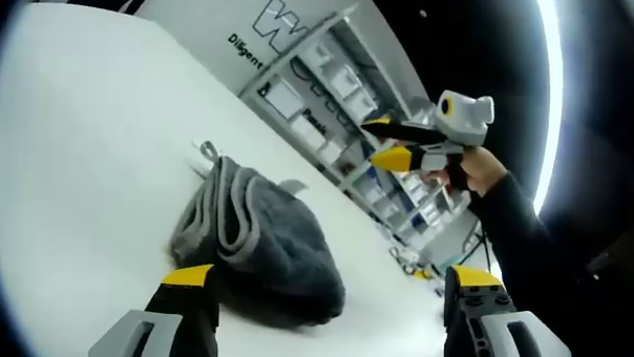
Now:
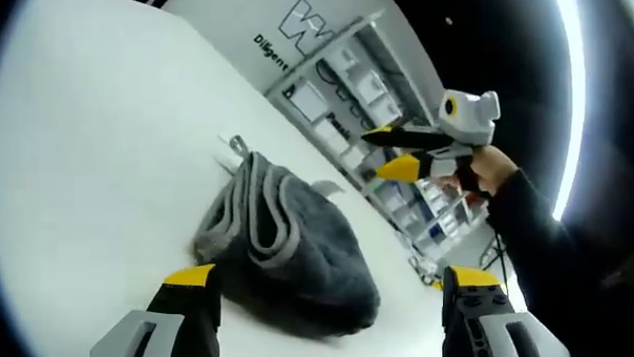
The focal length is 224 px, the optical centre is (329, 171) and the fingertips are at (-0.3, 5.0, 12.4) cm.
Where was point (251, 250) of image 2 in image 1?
[220, 248]
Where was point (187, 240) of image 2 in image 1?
[165, 242]
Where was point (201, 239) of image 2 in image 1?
[177, 240]
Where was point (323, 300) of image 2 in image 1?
[288, 291]
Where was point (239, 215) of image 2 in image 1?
[209, 217]
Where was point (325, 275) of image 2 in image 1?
[287, 267]
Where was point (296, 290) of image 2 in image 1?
[262, 282]
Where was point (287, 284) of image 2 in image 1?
[252, 276]
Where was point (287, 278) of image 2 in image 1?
[251, 271]
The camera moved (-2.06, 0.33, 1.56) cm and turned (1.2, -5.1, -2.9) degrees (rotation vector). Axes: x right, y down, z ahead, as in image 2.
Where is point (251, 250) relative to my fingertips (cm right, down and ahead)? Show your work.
Same point in image 1: (220, 248)
Lens distortion: too large to triangulate
Depth by eye ≈ 14.9 cm
Right of the camera ≈ -5.7 cm
Down from the camera ≈ 5.8 cm
From the fingertips = (right, down, depth) - fingertips = (-5.7, 5.8, 14.9) - (-0.3, 5.0, 12.4) = (-5.4, 0.8, 2.5) cm
Between the fingers? no
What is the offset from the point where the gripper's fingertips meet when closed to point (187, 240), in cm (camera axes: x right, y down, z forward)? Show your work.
Same point in image 1: (165, 242)
Lens distortion: too large to triangulate
Depth by eye ≈ 14.1 cm
Right of the camera ≈ -11.0 cm
Down from the camera ≈ 5.4 cm
From the fingertips = (right, down, depth) - fingertips = (-11.0, 5.4, 14.1) - (-0.3, 5.0, 12.4) = (-10.7, 0.4, 1.7) cm
Between the fingers? no
